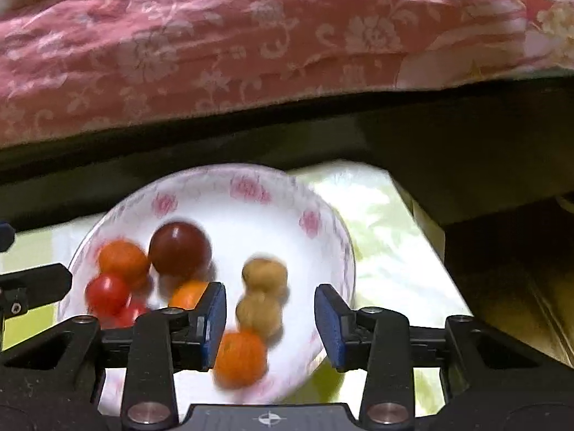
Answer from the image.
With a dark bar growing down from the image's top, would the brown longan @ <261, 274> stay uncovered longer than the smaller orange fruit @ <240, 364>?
No
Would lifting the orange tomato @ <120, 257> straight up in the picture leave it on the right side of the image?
No
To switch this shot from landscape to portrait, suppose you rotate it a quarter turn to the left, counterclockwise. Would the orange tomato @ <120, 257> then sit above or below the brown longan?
Below
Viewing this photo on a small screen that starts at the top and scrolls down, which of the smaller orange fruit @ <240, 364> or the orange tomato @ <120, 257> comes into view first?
The orange tomato
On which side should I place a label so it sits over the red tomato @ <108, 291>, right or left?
Left
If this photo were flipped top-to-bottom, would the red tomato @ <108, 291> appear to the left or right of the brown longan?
Left
